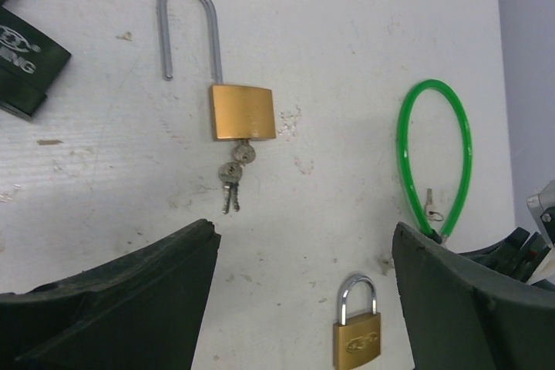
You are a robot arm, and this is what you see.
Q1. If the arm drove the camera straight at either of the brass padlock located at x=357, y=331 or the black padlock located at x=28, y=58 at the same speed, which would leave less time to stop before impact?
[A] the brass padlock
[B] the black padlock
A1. [B]

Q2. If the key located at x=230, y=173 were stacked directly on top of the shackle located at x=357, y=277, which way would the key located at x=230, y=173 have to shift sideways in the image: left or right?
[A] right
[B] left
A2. [A]

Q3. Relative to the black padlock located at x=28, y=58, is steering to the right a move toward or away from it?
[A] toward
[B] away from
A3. [B]

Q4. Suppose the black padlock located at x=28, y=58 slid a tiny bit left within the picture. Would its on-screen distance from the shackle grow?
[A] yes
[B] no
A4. [A]

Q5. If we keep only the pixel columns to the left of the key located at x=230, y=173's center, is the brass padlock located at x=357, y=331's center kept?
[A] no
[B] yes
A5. [A]

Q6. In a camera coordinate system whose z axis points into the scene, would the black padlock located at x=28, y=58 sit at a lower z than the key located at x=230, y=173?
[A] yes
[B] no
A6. [A]

